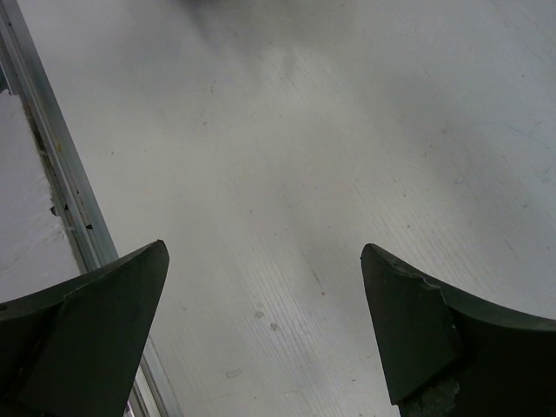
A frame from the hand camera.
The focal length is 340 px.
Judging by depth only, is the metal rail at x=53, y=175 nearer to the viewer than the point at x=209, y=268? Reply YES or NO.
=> NO
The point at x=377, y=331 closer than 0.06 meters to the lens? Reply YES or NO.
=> NO
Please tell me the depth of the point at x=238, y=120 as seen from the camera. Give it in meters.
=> Roughly 0.306 meters.
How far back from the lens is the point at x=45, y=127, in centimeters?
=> It's about 37.1 centimeters away.
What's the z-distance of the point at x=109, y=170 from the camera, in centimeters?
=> I'd estimate 33.6 centimeters.
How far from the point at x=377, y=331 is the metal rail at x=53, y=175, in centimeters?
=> Best guess: 36.8 centimeters.
